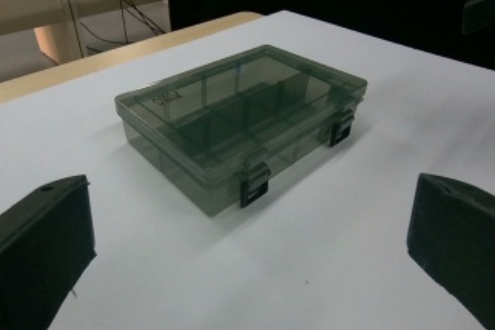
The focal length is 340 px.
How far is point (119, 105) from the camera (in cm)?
28.8
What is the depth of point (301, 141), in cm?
28.4
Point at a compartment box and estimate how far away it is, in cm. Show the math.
Pixel: (224, 122)
Endpoints: (151, 161), (366, 85)
Size in the image = √((366 − 151)² + (161 − 85)²) = 228 px
Actual size ≈ 21.4 cm
Distance from the camera = focal length × actual size / size in the image = 340 × 21.4 / 228 = 31.9 cm
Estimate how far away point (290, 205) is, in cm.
26.6
